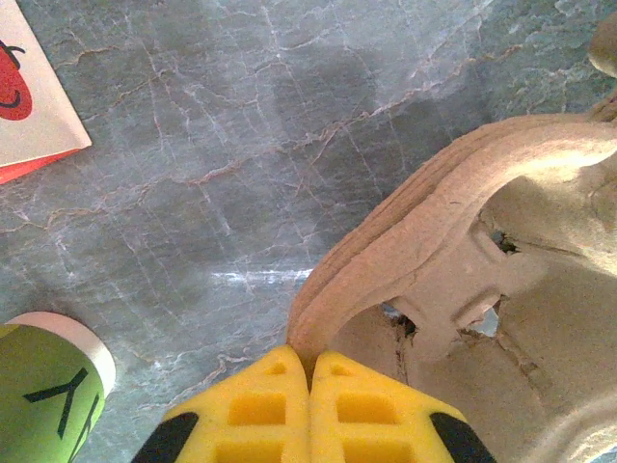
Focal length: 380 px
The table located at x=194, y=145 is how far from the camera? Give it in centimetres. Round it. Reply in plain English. Maybe 15 centimetres.
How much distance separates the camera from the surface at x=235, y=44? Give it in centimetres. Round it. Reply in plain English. Close to 13 centimetres.
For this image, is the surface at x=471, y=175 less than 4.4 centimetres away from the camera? No
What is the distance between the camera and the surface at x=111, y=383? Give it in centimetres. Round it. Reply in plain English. It's about 19 centimetres away.
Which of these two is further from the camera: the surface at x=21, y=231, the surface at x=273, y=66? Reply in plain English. The surface at x=21, y=231 is farther.
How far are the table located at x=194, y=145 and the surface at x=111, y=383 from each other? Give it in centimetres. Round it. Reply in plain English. Just about 13 centimetres.
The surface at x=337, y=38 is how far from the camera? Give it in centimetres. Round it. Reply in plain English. I'd estimate 13 centimetres.
